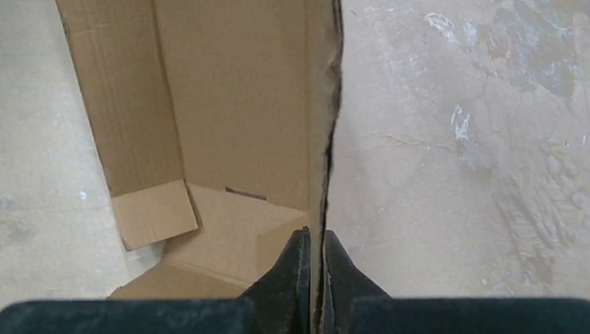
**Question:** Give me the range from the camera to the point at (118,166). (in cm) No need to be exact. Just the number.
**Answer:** 26

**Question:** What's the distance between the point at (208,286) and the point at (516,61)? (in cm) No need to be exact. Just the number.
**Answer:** 26

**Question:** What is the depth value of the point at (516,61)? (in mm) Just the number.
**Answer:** 331

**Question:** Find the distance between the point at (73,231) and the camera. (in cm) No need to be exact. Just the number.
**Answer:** 33

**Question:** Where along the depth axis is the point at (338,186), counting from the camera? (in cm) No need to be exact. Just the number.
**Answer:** 32

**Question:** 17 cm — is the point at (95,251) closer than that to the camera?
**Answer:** no

